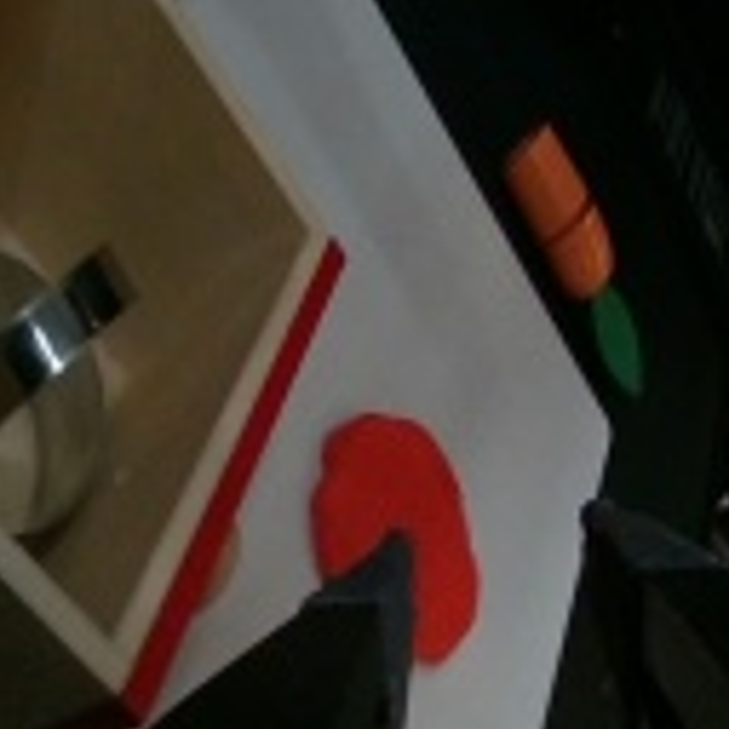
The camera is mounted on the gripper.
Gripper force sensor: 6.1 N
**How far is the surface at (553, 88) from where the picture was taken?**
around 61.7 cm

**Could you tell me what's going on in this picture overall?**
A dark two-fingered gripper reaches in from the bottom of the view, over a flat red blob lying on a pale surface. To the left is an open wooden drawer or box with a red front edge and a round object with a shiny metal band in it. A toy carrot lies on the dark area at the right.

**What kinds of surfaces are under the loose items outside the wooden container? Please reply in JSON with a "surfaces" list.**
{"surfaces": ["pale grey or white flat surface", "black surface"]}

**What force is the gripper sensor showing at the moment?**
6.1 N

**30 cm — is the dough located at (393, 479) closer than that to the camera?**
nope

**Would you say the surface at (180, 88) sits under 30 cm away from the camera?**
yep

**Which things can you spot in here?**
I can see a wooden drawer or box with a red edge, a round object with a shiny metal band, a flat red blob, a toy carrot and two dark gripper fingers.

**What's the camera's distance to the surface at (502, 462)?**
around 44.5 cm

